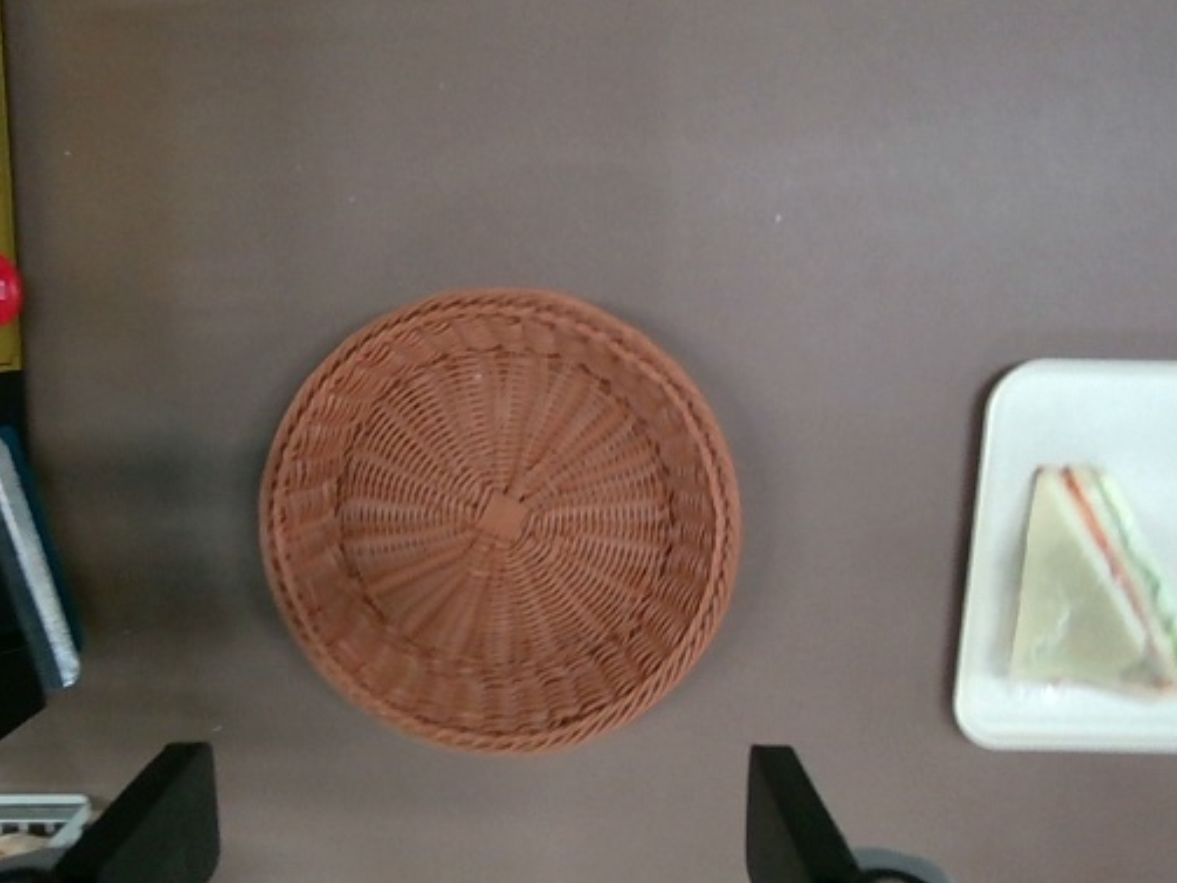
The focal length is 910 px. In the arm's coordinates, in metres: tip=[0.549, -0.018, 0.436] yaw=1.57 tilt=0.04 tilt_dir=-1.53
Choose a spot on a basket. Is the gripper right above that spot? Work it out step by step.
Basket: pixel (499, 521)
Where the gripper would land: (557, 438)
Offset right in the picture: about -0.039 m
Offset up in the picture: about -0.053 m
Picture right, in the arm's axes = (cos(yaw), sin(yaw)) = (cos(1.57), sin(1.57)) = (0.001, 1.000)
Picture up, in the arm's axes = (-sin(yaw), cos(yaw)) = (-1.000, 0.001)
Move = offset right * picture right + offset up * picture up = -0.039 * (0.001, 1.000) + (-0.053) * (-1.000, 0.001) = (0.053, -0.039) m
New position = tip + move = (0.549, -0.018) + (0.053, -0.039) = (0.602, -0.057) m
Length of the move = sqrt(0.053^2 + (-0.039)^2) = 0.066 m
Lined up (within 0.02 m)? 0.066 >= 0.02, so no
